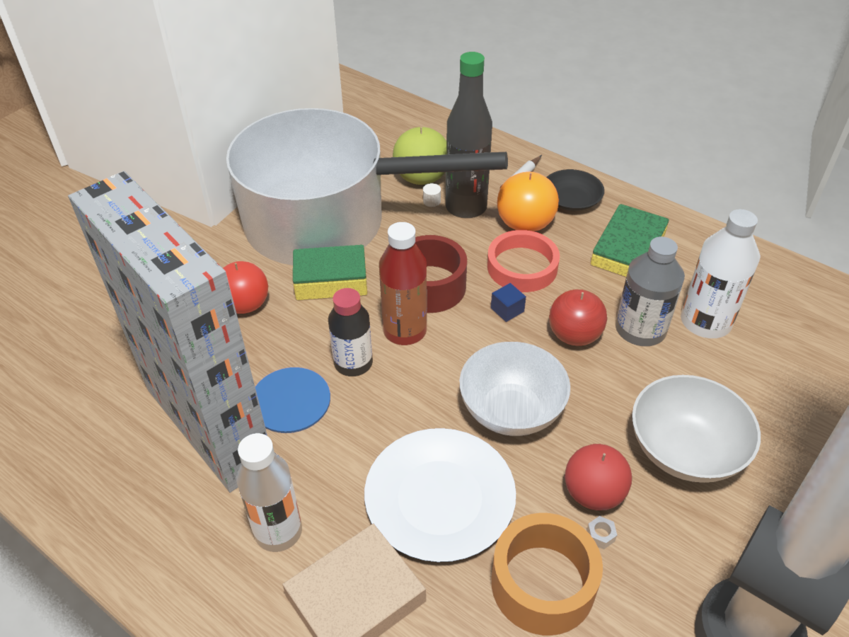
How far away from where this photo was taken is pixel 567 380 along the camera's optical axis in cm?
90.3

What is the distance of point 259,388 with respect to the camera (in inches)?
37.49

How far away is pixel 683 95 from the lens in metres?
2.66

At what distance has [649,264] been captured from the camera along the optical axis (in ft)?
3.04

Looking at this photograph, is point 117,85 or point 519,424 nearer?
point 519,424

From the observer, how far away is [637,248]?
1.08 metres

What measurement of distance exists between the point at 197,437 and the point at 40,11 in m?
0.59

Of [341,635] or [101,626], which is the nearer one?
[341,635]

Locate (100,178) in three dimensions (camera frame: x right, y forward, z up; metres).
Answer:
(-0.480, 1.219, 0.207)

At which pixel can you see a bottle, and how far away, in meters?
[650, 294], 0.934 meters

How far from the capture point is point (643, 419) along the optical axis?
0.90 m

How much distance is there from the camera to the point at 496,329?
1.02 meters

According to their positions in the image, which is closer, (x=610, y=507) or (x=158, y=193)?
(x=610, y=507)

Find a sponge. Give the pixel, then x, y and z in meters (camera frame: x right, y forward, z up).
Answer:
(627, 238), at (0.268, 1.090, 0.106)

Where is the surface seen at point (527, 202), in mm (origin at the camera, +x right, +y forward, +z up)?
(135, 1083, 153)

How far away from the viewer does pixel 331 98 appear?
50.93 inches

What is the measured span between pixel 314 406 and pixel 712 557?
0.45 meters

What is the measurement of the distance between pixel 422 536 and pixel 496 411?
0.18 metres

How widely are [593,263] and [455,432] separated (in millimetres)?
334
